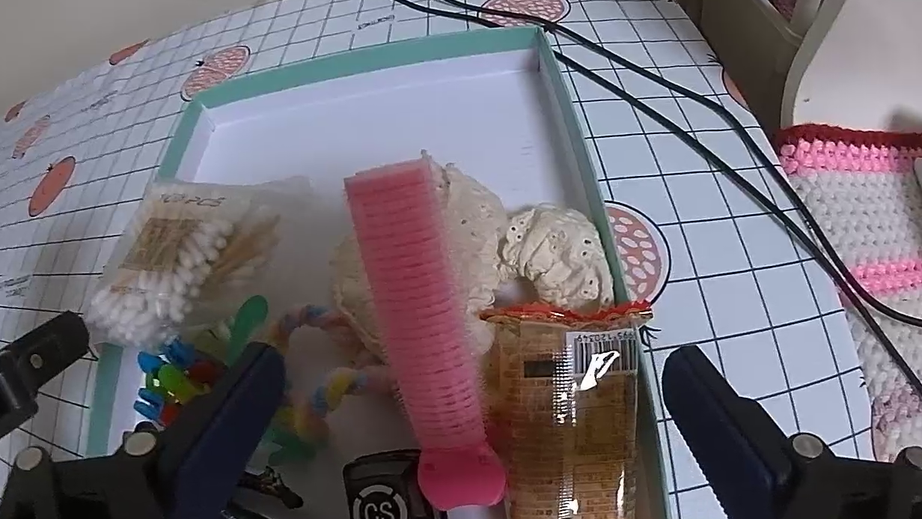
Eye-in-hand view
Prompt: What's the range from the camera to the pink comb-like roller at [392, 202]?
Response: 10.8 cm

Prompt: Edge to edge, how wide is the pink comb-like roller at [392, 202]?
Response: 2.2 cm

